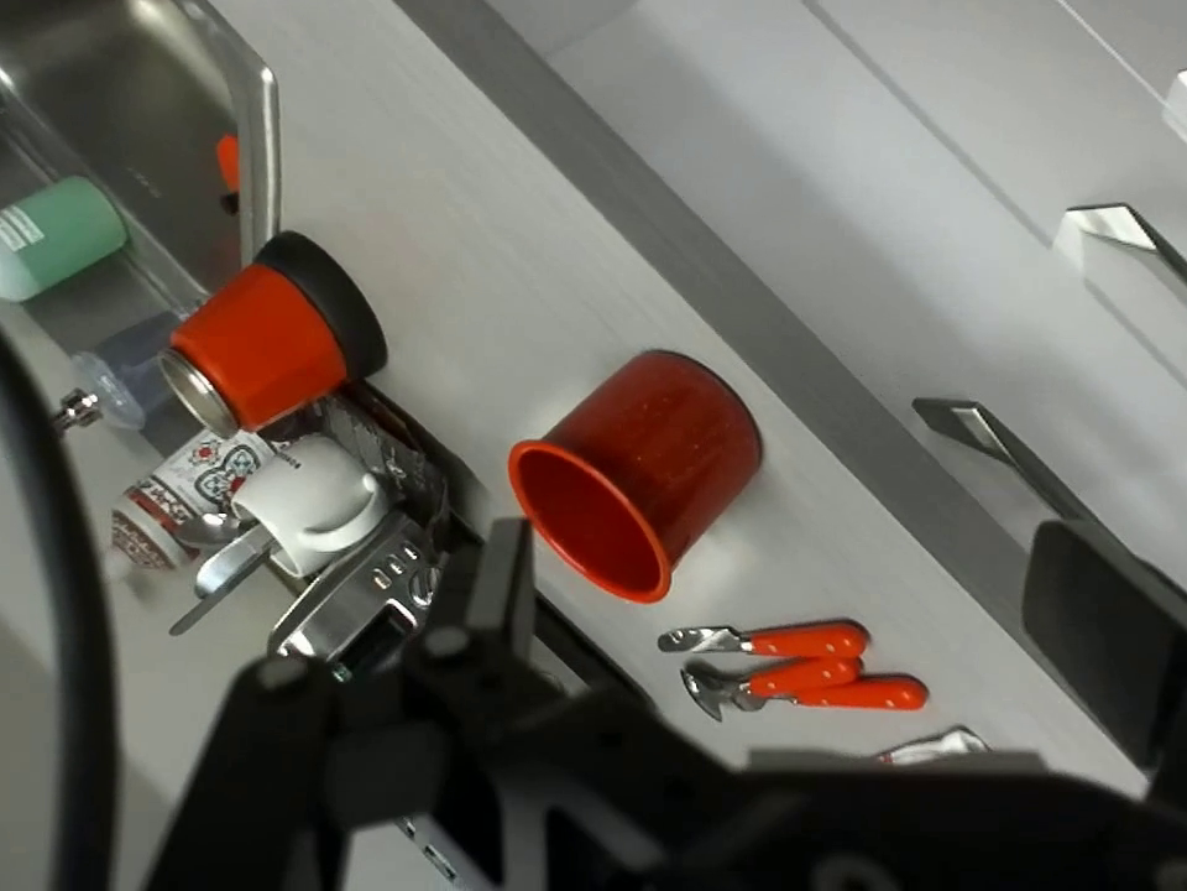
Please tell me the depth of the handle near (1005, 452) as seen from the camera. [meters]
Roughly 0.435 meters.

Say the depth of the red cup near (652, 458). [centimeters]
Roughly 37.7 centimeters.

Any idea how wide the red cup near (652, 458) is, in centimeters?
Roughly 7.8 centimeters.

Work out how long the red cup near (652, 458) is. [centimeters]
Roughly 11.5 centimeters.

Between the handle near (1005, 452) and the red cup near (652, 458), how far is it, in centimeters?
Roughly 18.2 centimeters.

